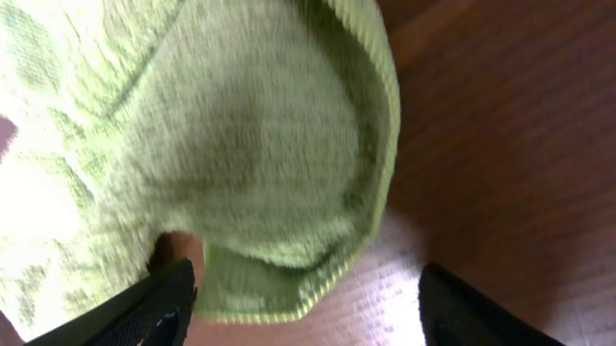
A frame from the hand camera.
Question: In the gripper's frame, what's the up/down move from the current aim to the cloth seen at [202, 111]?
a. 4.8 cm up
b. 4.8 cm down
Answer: a.

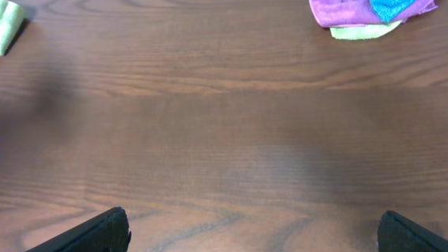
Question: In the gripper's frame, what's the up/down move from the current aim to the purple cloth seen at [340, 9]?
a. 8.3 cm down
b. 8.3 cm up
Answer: b.

